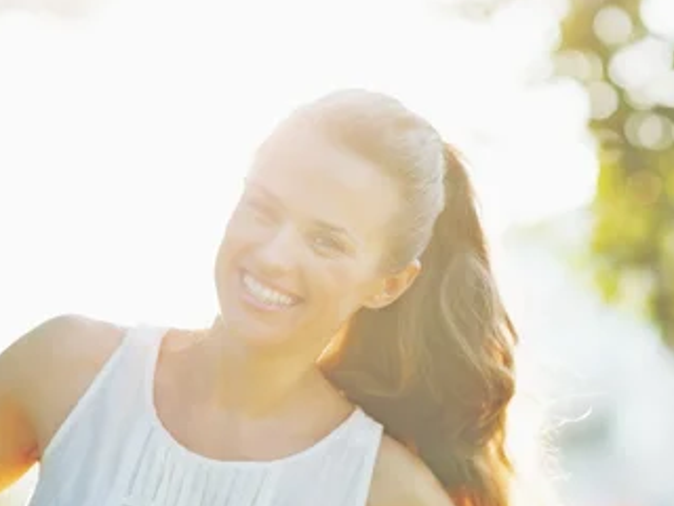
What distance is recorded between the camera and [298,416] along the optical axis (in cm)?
358

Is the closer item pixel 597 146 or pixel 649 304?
pixel 597 146

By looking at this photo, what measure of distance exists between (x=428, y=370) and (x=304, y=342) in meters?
0.40

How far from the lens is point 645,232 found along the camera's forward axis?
41.3 feet

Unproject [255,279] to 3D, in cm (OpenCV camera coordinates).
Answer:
(-13, 4, 326)

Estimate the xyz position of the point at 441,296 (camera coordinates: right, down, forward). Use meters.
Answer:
(0.19, 0.08, 3.77)

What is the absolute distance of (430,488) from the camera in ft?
11.8

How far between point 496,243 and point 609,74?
215 inches

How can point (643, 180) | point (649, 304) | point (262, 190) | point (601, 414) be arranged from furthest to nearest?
1. point (601, 414)
2. point (649, 304)
3. point (643, 180)
4. point (262, 190)

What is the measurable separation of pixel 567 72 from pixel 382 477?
245 inches

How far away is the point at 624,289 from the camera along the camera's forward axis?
536 inches

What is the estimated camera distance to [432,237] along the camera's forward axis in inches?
149

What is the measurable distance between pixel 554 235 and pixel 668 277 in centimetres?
179

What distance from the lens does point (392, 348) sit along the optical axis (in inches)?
149

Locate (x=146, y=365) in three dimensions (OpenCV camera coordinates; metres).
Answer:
(-0.32, 0.19, 3.47)

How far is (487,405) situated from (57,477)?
2.90ft

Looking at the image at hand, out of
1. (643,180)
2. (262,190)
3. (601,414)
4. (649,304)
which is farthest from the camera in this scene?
(601,414)

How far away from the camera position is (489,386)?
3819 millimetres

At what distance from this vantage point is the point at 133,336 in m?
3.50

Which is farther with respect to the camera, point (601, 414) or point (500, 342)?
point (601, 414)

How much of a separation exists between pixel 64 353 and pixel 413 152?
0.69 meters

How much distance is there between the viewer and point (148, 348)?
3.48 meters
